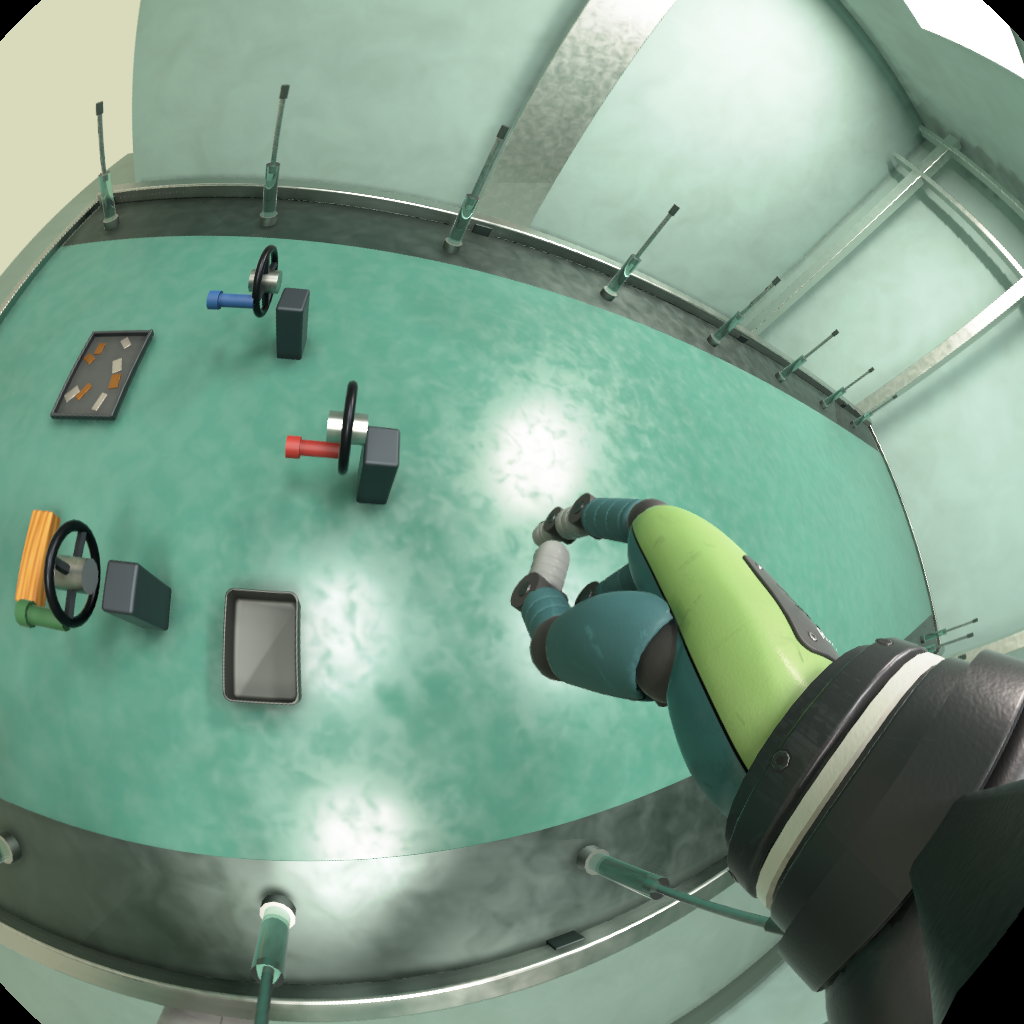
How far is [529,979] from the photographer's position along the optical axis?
30.7 centimetres

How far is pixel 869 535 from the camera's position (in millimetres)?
1326

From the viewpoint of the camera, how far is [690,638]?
0.268 ft

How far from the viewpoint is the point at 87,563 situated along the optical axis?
0.251 m

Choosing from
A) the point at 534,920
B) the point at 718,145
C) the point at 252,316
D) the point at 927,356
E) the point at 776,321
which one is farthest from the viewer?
the point at 776,321

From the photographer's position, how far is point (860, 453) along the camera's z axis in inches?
66.67

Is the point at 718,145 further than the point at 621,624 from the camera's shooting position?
Yes

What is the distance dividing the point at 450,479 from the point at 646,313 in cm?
90.5

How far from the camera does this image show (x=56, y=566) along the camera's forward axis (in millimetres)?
213

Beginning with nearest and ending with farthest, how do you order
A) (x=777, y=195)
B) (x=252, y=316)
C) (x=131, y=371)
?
(x=131, y=371), (x=252, y=316), (x=777, y=195)

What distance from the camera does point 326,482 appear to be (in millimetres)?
542

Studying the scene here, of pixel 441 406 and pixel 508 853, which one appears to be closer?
pixel 508 853

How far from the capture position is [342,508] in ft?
1.765

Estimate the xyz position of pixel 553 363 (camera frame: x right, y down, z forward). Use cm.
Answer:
(8.7, -31.0, 83.5)

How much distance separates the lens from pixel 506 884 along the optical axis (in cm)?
40.7

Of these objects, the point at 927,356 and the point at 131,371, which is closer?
the point at 131,371

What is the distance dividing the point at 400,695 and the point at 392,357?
1.769ft

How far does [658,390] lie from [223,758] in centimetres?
109.9

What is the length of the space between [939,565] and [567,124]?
3.647m

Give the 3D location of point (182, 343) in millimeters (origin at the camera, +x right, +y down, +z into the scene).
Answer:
(-557, -285, 515)

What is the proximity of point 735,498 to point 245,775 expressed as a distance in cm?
108.3

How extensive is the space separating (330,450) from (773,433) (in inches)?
51.62

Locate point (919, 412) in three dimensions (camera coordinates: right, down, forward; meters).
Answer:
(2.848, -0.695, 1.882)
